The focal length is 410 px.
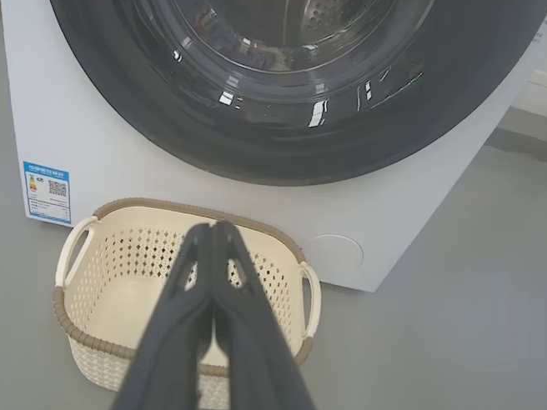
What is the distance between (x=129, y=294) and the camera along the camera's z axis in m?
0.575

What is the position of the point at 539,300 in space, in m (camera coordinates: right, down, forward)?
(0.498, 0.178, 0.841)

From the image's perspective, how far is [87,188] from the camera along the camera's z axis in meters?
0.549

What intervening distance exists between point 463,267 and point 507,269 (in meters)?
0.112

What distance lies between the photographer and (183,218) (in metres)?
0.553

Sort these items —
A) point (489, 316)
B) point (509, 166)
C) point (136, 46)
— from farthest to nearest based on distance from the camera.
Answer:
point (509, 166)
point (489, 316)
point (136, 46)

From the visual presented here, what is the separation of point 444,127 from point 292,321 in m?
0.280

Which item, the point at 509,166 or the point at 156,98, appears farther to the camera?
the point at 509,166

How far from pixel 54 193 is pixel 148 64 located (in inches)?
10.77

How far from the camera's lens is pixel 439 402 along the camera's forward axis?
23.46 inches

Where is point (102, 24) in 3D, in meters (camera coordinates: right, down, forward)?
(-0.169, -0.179, 0.372)

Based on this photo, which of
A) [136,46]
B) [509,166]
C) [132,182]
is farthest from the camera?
[509,166]

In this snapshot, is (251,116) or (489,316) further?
(489,316)

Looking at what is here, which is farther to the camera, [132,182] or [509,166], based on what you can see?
[509,166]

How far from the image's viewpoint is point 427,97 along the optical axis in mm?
421

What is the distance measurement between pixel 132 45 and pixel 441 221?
79.3cm

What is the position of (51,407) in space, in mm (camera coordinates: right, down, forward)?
(-243, 223, 439)

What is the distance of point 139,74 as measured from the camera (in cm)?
40.6

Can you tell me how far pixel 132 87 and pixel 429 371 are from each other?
56.2 centimetres

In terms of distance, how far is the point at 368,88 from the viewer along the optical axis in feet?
1.437

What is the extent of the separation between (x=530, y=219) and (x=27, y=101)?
114.5cm

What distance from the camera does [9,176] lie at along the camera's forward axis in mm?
639

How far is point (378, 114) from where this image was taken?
439 mm
